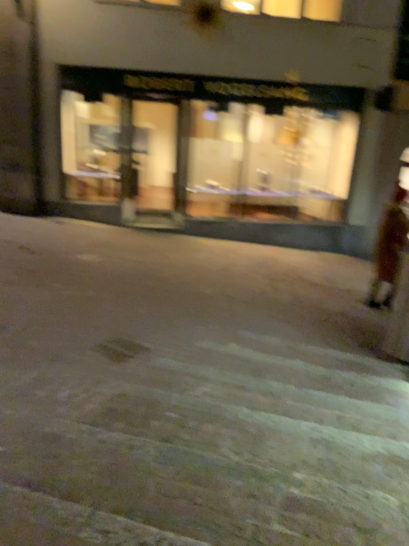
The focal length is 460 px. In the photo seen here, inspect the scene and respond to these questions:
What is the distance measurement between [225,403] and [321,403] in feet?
2.35

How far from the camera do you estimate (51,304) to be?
454 cm

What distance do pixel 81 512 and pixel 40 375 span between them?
1.47 meters

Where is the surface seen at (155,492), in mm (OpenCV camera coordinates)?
(-215, 1008, 2047)

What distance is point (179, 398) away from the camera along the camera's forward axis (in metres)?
3.06

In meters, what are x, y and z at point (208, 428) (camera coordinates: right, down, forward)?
(0.03, 0.94, 2.67)

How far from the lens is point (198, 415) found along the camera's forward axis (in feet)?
9.28

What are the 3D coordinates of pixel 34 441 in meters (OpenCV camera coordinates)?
(-0.88, 0.90, 2.37)

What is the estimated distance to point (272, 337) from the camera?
4812mm

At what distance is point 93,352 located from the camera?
371 centimetres

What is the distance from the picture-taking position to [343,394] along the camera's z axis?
11.4 ft

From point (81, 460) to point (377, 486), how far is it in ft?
4.76

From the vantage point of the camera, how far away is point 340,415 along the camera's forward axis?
10.0 feet

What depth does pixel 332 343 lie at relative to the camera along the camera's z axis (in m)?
4.92

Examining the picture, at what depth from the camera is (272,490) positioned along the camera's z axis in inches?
83.7

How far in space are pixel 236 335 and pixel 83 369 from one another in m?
1.82

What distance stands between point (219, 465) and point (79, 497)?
70 cm
